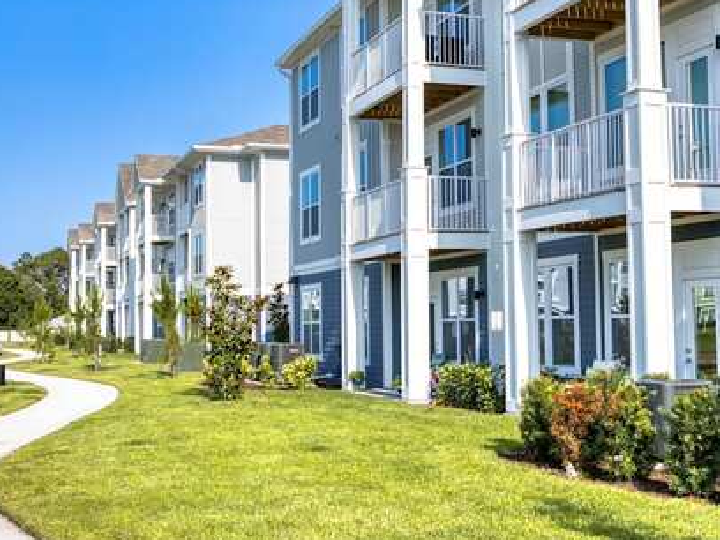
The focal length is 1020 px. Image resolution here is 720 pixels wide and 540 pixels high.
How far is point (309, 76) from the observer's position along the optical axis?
30.5m

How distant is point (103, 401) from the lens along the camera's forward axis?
22739 millimetres

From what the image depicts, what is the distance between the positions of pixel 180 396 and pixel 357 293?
15.4 feet

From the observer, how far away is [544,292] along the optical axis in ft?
61.0

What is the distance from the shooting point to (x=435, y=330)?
23.2 metres

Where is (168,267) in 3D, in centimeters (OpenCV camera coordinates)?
(-1011, -15, 5417)

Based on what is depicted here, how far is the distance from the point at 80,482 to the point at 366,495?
3503 millimetres

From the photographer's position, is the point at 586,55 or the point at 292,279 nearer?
the point at 586,55

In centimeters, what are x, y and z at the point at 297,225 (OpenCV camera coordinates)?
(-193, -139, 3144)

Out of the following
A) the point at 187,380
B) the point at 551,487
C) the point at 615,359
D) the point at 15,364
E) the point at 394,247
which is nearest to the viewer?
the point at 551,487

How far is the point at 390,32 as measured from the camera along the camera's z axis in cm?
2153

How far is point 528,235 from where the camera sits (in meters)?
16.8

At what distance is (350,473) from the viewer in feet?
36.8

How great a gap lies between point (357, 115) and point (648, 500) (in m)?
15.5

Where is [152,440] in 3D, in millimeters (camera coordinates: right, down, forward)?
(-2968, 2437, 14768)

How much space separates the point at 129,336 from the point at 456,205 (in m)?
43.7

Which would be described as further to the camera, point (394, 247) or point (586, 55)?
point (394, 247)

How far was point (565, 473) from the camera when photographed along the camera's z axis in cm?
1077

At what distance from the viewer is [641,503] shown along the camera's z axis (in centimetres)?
907

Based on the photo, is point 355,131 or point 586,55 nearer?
point 586,55

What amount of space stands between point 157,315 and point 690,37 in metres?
19.8

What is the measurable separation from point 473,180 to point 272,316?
50.4ft

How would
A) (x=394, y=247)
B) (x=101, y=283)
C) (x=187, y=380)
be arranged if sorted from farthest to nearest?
(x=101, y=283)
(x=187, y=380)
(x=394, y=247)
